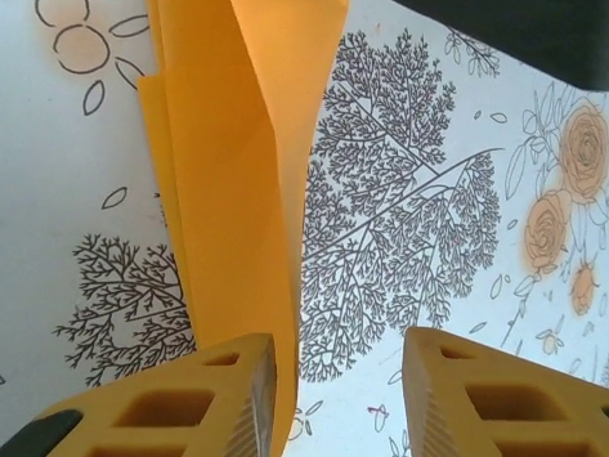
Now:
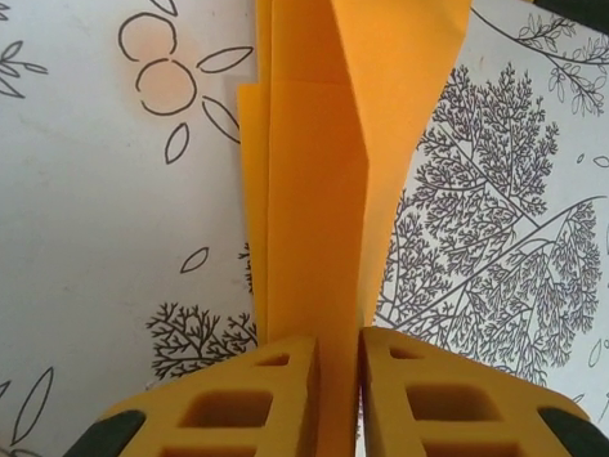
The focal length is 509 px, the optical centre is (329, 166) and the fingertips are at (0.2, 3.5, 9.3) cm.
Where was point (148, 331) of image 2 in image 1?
[75, 258]
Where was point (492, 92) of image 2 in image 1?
[389, 54]
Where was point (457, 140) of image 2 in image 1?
[357, 97]
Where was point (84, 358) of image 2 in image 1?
[17, 279]
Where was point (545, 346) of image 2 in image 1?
[447, 280]
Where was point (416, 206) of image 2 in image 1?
[319, 154]
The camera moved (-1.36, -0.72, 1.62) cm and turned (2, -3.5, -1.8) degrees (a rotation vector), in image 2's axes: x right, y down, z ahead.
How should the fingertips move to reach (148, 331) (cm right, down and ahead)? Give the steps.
Same point in image 1: (75, 258)
Lens distortion: small
Without the rotation = (75, 258) rotated by (-2, 3.5, 1.8) degrees = (108, 266)
Shift in y = 266 − 331 = -65 px
Pixels from centre = 266 − 166 = 100 px
Depth = (focal length × move down − pixels from centre × move ahead) ÷ shift = (509 × (-0.72) − 100 × 1.62) ÷ (-65) = (-366.48 − 162) ÷ (-65) = -528.48 ÷ (-65) = 8.1 cm
Right of the camera = (x − centre x) × depth ÷ focal length = (148 − 329) × 8.1 ÷ 509 = -2.9 cm
Down from the camera = (y − centre y) × depth ÷ focal length = (331 − 166) × 8.1 ÷ 509 = 2.6 cm
From the fingertips = (right, down, depth) − fingertips = (-2.9, 2.6, 8.1) − (0.2, 3.5, 9.3) = (-3.1, -0.9, -1.2) cm
If I closed now, would that point be between the fingertips? maybe
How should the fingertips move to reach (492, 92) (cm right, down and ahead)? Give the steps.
Same point in image 1: (389, 54)
Lens distortion: small
Without the rotation = (389, 54) rotated by (-2, 3.5, 1.8) degrees = (423, 74)
Shift in x = 423 − 492 = -69 px
Pixels from centre = 423 − 329 = 94 px
Depth = (focal length × move right − pixels from centre × move ahead) ÷ shift = (509 × (-1.36) − 94 × 1.62) ÷ (-69) = (-692.24 − 152.28) ÷ (-69) = -844.52 ÷ (-69) = 12.2 cm
Right of the camera = (x − centre x) × depth ÷ focal length = (492 − 329) × 12.2 ÷ 509 = 3.9 cm
Down from the camera = (y − centre y) × depth ÷ focal length = (92 − 166) × 12.2 ÷ 509 = -1.8 cm
From the fingertips = (right, down, depth) − fingertips = (3.9, -1.8, 12.2) − (0.2, 3.5, 9.3) = (3.7, -5.3, 2.9) cm
If I closed now, would that point be between the fingertips? no
